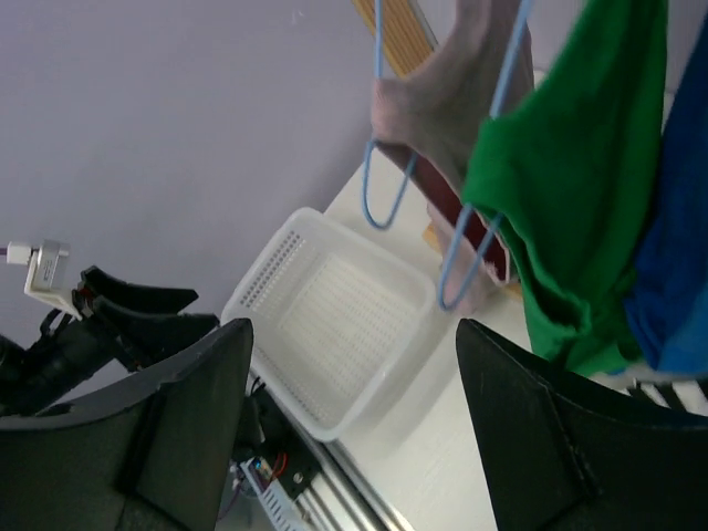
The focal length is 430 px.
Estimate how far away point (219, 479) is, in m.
0.113
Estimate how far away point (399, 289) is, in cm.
69.1
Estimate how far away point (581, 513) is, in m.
0.069
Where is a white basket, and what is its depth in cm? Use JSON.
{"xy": [337, 309], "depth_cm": 77.0}
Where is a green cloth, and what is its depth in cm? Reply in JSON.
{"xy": [564, 165], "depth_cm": 28.3}
